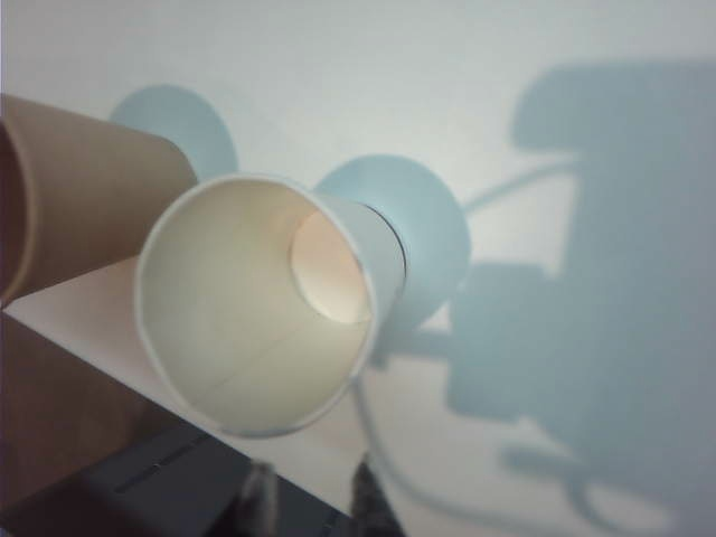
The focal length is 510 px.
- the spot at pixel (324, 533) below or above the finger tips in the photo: Below.
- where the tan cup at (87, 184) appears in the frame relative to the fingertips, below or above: Above.
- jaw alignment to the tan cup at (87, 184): 9 cm to the left, 1 cm up.
